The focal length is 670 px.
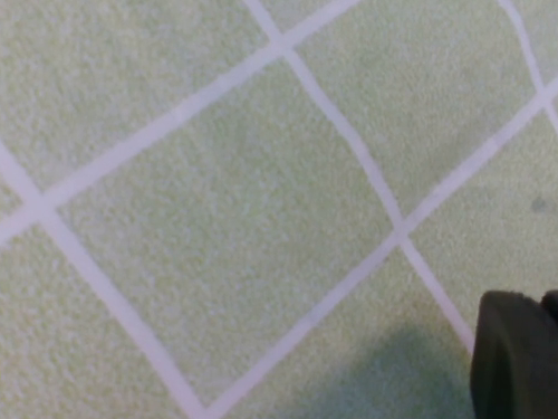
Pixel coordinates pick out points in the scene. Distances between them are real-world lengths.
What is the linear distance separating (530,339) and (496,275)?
0.143 ft

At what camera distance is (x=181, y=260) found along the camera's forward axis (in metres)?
0.10

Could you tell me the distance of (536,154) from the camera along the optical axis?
134mm

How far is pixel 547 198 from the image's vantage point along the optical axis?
0.439ft

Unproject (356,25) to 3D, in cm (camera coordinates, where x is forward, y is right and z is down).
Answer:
(11.5, 1.3, -3.2)

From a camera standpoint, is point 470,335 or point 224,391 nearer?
point 224,391

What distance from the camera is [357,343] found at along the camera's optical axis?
0.11 m

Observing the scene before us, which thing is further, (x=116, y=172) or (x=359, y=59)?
(x=359, y=59)

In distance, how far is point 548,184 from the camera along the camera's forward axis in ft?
0.44

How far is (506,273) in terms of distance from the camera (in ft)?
0.42

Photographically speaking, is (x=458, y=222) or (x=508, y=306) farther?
(x=458, y=222)

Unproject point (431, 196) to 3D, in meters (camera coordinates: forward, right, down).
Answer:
(0.120, 0.027, -0.002)

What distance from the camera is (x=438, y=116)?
0.12 meters

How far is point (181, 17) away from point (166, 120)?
0.053 feet

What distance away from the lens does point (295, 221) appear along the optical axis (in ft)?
0.35

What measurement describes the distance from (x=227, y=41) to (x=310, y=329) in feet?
0.15

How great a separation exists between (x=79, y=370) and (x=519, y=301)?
6.4 centimetres

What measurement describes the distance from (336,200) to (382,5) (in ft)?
0.12

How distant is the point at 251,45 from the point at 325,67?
1.3 centimetres

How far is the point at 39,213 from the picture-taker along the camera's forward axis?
8.9cm

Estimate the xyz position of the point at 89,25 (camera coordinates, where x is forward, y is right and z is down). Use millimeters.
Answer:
(95, -27, -26)
